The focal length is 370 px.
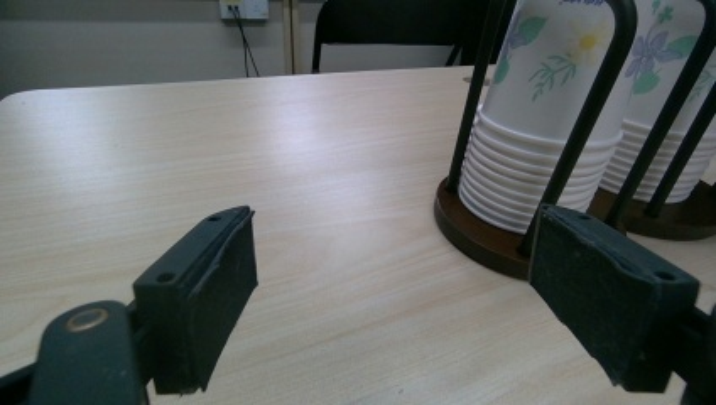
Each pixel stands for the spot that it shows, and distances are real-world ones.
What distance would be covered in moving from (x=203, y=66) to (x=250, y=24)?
239mm

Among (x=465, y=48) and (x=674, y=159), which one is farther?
(x=465, y=48)

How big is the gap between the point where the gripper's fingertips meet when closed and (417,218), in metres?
0.117

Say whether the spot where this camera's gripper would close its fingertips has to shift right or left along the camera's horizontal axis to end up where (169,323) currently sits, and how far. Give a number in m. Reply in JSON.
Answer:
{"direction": "left", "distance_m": 0.042}

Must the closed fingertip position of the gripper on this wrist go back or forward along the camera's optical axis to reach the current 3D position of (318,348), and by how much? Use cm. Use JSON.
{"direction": "forward", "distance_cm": 3.5}

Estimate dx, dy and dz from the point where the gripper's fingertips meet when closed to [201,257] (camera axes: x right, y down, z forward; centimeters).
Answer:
(-4.0, 0.3, -4.2)

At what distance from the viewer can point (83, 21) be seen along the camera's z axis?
117.2cm

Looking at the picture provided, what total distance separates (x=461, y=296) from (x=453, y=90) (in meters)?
0.357

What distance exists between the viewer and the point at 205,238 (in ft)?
0.253

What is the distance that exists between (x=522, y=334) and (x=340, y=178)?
0.156 metres

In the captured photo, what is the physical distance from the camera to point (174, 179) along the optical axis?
252mm

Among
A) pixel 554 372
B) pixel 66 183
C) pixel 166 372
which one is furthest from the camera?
pixel 66 183

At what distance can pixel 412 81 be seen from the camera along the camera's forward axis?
1.626ft

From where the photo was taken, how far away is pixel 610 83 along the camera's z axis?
0.427 ft

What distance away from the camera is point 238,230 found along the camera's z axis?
0.085 m

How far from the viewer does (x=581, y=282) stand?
0.077 meters

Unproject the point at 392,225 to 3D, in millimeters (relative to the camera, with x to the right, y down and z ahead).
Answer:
(21, 14, 220)

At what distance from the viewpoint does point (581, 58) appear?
15.2cm

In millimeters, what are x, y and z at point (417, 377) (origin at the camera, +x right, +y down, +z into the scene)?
(23, 67, 140)

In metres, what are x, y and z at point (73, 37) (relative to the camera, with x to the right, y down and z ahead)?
(-0.927, -0.537, 1.184)

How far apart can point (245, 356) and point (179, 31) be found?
1450mm

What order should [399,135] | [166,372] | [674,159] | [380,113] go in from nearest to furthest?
1. [166,372]
2. [674,159]
3. [399,135]
4. [380,113]

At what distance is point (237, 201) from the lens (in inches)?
9.20

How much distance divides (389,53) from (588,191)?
149.1 centimetres

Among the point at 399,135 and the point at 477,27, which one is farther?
the point at 477,27

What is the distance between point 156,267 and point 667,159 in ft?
0.881

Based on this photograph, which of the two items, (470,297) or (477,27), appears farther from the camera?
(477,27)
